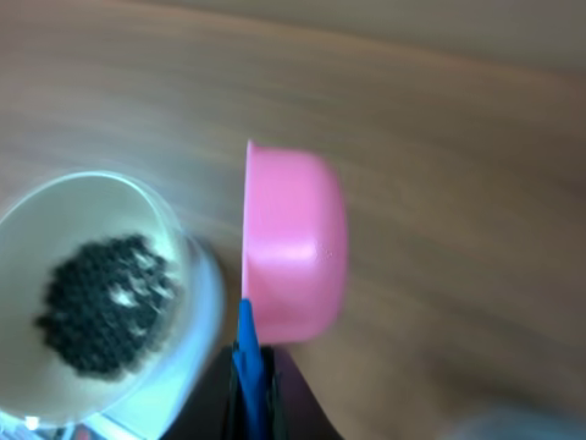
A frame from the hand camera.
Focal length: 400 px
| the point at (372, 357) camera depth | 0.303 metres. |
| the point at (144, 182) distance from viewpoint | 0.383 metres. |
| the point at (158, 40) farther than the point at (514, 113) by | 0.094 metres. |
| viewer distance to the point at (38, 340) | 0.285 metres. |
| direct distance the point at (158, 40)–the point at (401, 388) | 0.432 metres. |
